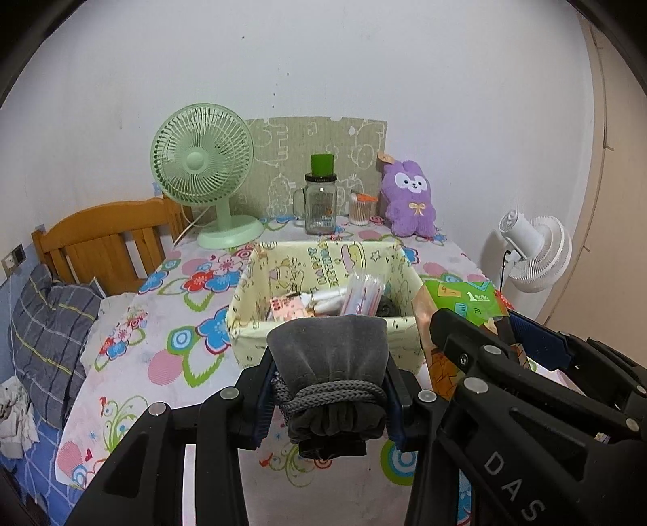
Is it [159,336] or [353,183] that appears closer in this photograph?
[159,336]

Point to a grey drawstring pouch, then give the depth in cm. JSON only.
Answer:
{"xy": [327, 356], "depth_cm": 8.9}

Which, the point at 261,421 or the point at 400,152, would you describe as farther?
the point at 400,152

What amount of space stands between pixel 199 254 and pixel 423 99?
0.716m

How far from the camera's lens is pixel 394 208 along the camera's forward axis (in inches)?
22.89

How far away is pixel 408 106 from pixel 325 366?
71.6 centimetres

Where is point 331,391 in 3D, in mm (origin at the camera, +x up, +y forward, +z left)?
(-35, 76, -2)

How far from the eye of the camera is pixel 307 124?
553 millimetres

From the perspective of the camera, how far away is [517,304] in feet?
3.322

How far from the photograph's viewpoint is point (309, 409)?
0.242ft

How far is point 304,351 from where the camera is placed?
3.60 inches

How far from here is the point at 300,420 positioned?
7.3cm

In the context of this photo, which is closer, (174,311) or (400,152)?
(174,311)

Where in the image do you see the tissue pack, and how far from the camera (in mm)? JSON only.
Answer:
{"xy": [461, 299], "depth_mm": 116}

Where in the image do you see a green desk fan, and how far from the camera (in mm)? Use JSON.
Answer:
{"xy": [202, 170], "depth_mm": 387}

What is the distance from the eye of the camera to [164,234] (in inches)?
26.01

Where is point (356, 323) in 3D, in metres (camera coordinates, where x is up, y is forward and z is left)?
(-0.016, 0.098, -0.012)

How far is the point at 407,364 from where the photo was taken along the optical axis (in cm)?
24.3

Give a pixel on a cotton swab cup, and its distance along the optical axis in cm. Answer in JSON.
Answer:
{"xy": [360, 208], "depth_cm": 61.4}

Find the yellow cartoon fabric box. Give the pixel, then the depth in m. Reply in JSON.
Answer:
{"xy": [259, 323], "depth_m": 0.201}

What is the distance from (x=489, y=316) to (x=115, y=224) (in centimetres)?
93.8

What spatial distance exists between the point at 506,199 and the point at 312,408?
97.8cm
